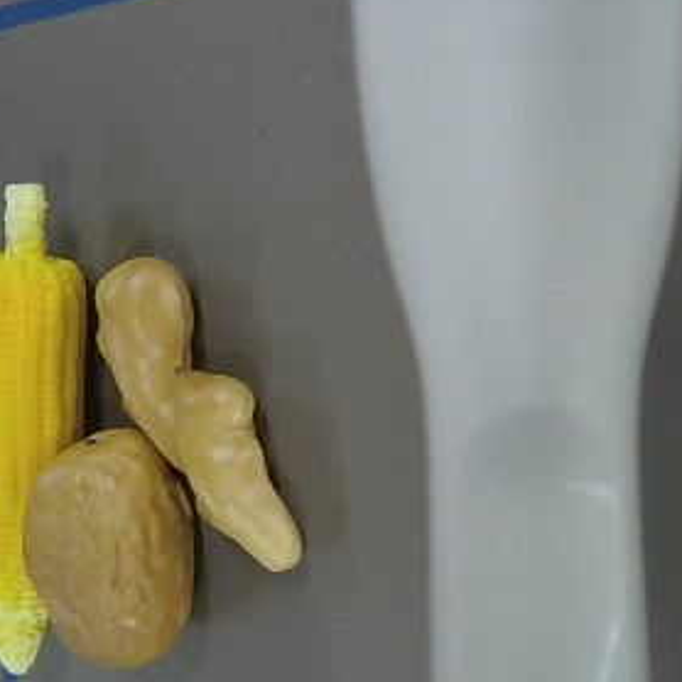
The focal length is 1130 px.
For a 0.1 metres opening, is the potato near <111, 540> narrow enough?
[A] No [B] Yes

[B]

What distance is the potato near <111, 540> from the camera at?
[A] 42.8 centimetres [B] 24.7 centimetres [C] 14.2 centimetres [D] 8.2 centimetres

[A]

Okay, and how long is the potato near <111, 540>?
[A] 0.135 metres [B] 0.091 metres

[B]

